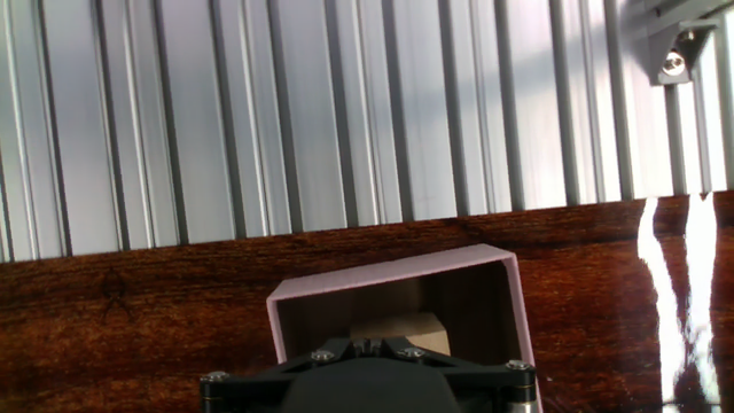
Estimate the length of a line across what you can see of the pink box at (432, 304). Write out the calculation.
Actual span: about 15.1 cm
Edges: (267, 304), (523, 304)
Apparent span = 523 - 267 = 256 px
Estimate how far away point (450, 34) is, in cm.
37.4
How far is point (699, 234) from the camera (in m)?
0.384
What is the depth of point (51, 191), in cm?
36.2
